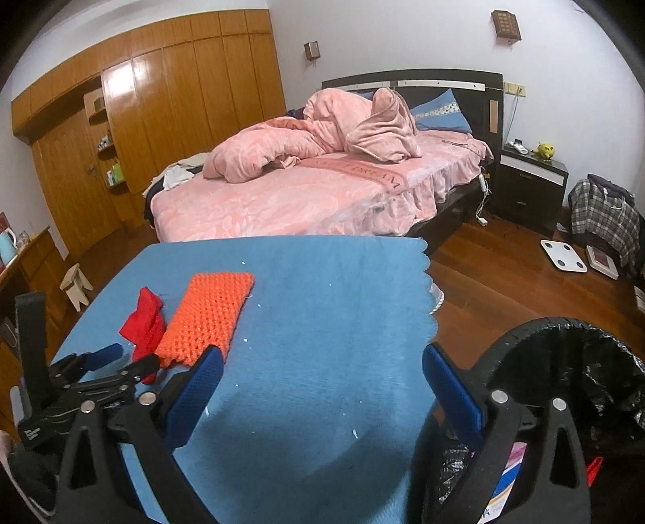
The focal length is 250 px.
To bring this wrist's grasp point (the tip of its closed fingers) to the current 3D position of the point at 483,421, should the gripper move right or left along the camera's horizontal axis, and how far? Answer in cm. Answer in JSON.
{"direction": "right", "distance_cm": 4.9}

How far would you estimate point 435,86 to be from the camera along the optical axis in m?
1.402

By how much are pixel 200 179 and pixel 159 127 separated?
1.871 metres

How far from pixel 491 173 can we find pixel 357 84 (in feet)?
5.300

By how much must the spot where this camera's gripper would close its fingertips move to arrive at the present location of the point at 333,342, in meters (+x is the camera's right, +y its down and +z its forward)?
(0.009, 0.027, 0.099)

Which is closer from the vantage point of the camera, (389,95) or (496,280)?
(389,95)

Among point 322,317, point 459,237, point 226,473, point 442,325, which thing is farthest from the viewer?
point 459,237

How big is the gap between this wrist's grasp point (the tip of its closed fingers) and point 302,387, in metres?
0.089

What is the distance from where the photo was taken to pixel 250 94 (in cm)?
253.8

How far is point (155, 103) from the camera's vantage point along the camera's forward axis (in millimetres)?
1816

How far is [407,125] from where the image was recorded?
0.901m

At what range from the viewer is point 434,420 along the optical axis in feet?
0.509

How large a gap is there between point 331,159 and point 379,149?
23.7cm

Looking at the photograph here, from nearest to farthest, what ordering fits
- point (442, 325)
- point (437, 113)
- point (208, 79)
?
point (442, 325)
point (437, 113)
point (208, 79)

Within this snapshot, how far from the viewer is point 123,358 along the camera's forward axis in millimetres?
229

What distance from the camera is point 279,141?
0.911 metres

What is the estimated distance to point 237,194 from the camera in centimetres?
78.7

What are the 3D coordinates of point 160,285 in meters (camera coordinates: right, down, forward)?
(-0.266, 0.018, 0.344)

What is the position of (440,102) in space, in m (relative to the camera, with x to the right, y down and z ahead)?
(0.876, -1.281, 1.353)

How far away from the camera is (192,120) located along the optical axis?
2.254 metres

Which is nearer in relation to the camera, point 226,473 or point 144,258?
point 226,473

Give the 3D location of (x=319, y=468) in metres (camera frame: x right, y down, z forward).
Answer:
(-0.002, 0.138, 0.137)

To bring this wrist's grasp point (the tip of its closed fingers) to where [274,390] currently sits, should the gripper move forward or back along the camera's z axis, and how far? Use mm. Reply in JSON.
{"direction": "forward", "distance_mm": 65}

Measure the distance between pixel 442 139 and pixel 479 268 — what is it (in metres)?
0.856

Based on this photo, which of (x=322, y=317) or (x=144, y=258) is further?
(x=144, y=258)

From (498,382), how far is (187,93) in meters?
3.401

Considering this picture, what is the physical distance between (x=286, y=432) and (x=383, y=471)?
80 mm
